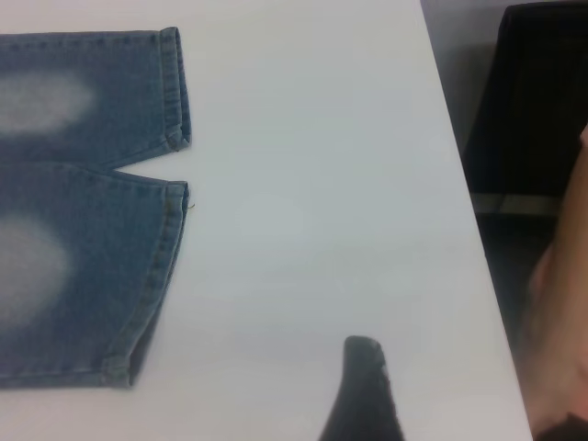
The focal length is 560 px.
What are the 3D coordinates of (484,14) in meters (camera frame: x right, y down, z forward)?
(0.278, -0.300, 0.802)

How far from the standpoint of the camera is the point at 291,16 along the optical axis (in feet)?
1.99

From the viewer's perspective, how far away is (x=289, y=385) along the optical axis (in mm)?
394

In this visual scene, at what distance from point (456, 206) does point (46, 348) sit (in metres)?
0.34

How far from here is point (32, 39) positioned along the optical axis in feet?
1.95

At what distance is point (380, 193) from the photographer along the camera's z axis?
1.571 ft

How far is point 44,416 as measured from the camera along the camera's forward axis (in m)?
0.39

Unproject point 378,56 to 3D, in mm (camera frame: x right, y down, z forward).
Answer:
(90, -171, 569)

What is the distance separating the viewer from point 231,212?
472 mm

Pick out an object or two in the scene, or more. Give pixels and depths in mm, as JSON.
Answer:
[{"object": "leg hems", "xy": [169, 83], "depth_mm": 554}]

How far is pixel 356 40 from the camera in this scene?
0.58 meters

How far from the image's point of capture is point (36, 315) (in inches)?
16.84

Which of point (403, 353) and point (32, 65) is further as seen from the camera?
point (32, 65)

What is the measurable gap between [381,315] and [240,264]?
117mm

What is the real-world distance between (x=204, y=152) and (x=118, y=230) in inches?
4.16

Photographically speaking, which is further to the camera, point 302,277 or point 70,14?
point 70,14

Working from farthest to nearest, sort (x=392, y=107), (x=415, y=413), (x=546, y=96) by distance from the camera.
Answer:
1. (x=546, y=96)
2. (x=392, y=107)
3. (x=415, y=413)

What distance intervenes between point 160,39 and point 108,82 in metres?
0.07
